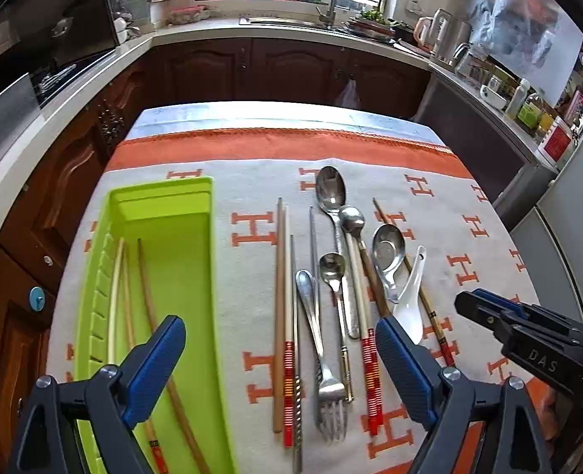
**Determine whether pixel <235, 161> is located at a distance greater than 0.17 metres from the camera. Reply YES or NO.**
YES.

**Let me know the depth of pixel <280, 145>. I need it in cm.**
About 37.2 centimetres.

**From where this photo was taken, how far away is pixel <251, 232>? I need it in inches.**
About 10.6 inches.

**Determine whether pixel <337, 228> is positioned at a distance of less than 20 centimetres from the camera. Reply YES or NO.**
NO.

